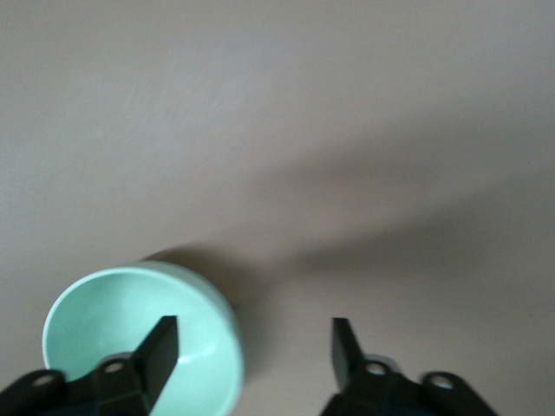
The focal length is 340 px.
- point (312, 91) to the green bowl located at (105, 321) dist (centimeters): 22.6
- camera depth of the green bowl located at (105, 321) (centimeters): 25.0
- distance between point (128, 285) and point (386, 172) (centimeters): 20.5
- viewer distance to point (153, 330) (centimeters): 13.7
- measured distance point (143, 382) to point (290, 334) (centimeters): 16.7
- distance from camera to point (386, 172) (centimeters): 23.5
- more distant: point (290, 334) or point (143, 382): point (290, 334)
